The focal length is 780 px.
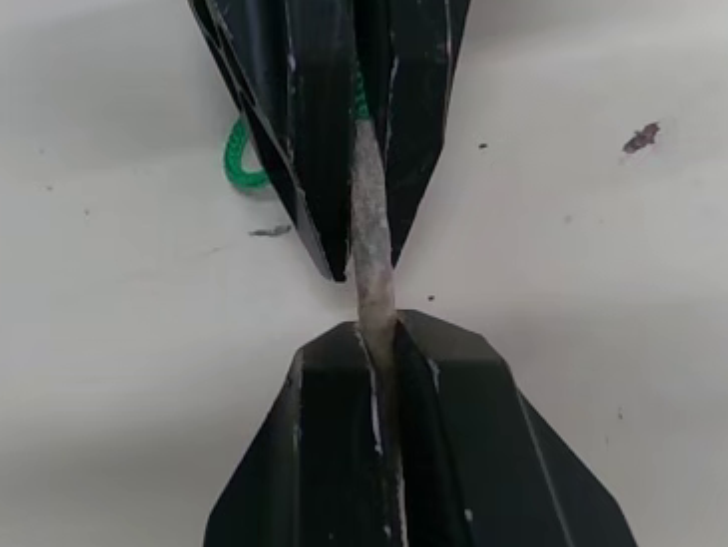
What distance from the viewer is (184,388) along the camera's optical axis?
0.367ft

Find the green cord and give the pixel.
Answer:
(244, 160)

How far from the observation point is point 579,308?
12.2 centimetres

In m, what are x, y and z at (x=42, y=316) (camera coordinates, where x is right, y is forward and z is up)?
(-0.048, 0.112, -0.006)

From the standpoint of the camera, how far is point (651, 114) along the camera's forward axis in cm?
13.1

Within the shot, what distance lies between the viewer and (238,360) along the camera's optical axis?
114 millimetres

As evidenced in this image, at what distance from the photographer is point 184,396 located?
11.2 cm

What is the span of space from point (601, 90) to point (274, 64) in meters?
0.066

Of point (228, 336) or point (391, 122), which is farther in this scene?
point (228, 336)

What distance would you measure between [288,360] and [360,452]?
0.153 feet

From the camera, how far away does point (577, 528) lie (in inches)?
2.58

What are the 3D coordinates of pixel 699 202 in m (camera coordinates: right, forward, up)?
(0.053, 0.129, 0.011)

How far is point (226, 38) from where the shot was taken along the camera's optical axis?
88 millimetres

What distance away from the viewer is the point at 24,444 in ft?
0.354

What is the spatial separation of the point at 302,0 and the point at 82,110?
0.167ft

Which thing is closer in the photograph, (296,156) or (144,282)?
(296,156)
